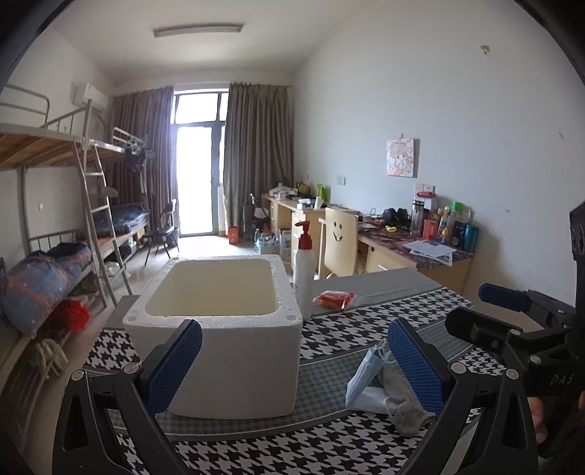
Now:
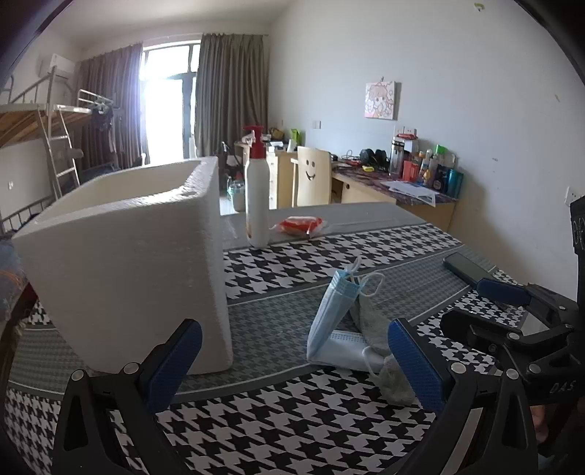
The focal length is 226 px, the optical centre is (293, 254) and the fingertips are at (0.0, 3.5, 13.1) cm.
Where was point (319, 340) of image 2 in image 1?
[355, 394]
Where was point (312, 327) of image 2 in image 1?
[349, 386]
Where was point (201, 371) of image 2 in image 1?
[270, 415]
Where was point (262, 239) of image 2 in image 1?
[306, 313]
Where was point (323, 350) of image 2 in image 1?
[357, 401]
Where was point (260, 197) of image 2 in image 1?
[306, 279]
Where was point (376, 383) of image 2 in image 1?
[392, 422]
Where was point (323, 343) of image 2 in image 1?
[357, 396]
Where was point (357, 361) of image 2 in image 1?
[380, 407]
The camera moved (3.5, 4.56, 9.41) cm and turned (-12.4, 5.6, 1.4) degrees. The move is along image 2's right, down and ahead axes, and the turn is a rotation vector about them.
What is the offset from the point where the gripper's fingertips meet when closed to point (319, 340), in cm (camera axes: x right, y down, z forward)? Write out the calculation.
Match in image 1: (355, 394)
Lens distortion: too large to triangulate
Estimated depth ≈ 19.1 cm
Right of the camera ≈ 2.3 cm
Down from the camera ≈ 7.7 cm
Offset = (right, down, depth) − fingertips = (2.3, 7.7, 19.1) − (0.0, 3.5, 13.1) = (2.3, 4.2, 6.0) cm
Would the fingertips close on that exact spot? no
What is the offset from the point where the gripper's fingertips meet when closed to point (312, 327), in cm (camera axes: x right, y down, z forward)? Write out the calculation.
Match in image 1: (349, 386)
Lens distortion: too large to triangulate
Estimated depth ≈ 20.3 cm
Right of the camera ≈ 1.8 cm
Down from the camera ≈ 6.9 cm
Offset = (right, down, depth) − fingertips = (1.8, 6.9, 20.3) − (0.0, 3.5, 13.1) = (1.8, 3.4, 7.2) cm
Would the fingertips close on that exact spot? no
